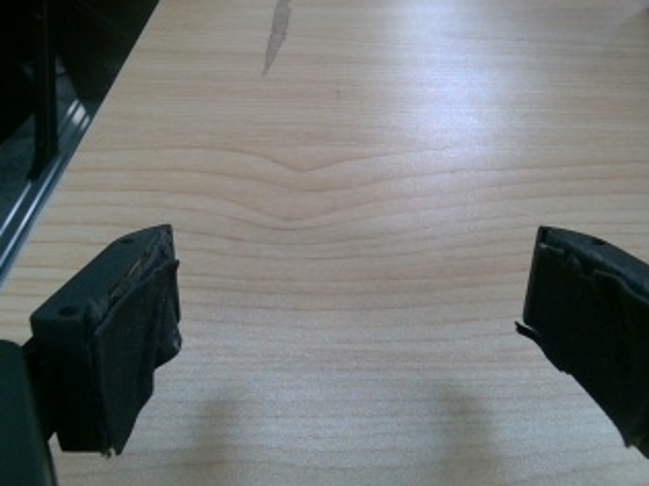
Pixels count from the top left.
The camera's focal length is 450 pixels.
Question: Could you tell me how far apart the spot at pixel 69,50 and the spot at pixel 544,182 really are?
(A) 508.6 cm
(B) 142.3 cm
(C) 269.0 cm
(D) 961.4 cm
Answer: B

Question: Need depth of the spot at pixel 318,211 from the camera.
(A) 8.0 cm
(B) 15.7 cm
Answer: B

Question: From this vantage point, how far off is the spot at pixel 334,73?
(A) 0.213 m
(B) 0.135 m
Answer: A

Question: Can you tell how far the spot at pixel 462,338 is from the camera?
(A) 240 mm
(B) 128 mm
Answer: B

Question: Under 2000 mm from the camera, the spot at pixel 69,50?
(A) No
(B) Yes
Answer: B

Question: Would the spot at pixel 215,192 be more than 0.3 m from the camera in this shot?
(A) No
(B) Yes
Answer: A

